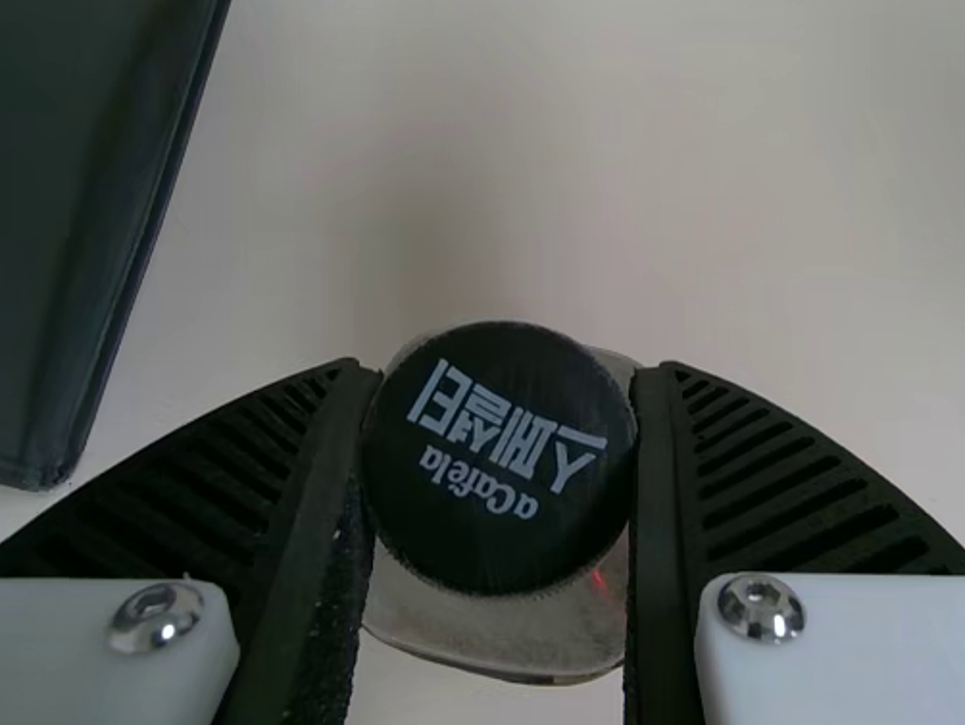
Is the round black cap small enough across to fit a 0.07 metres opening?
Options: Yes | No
Yes
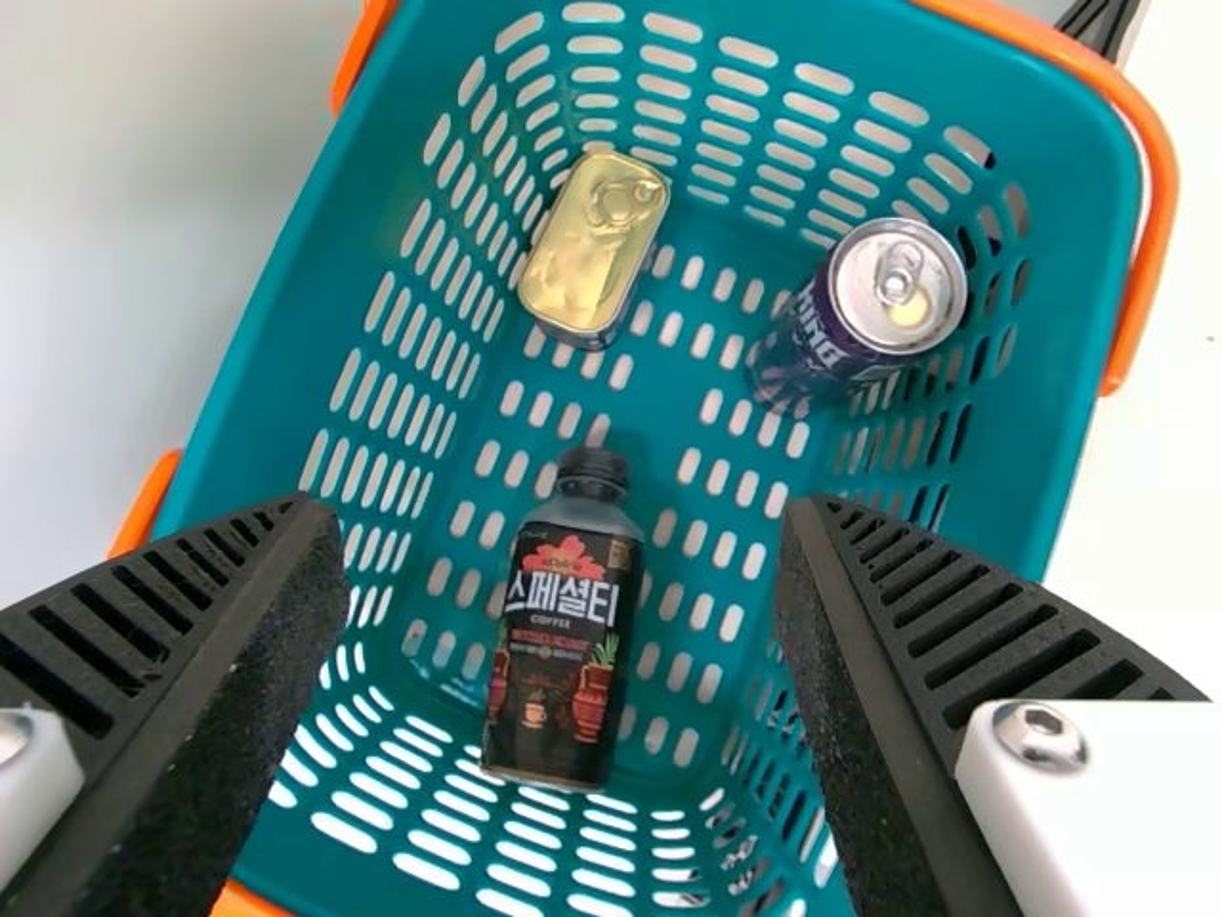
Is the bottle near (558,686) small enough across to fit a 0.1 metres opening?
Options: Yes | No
Yes
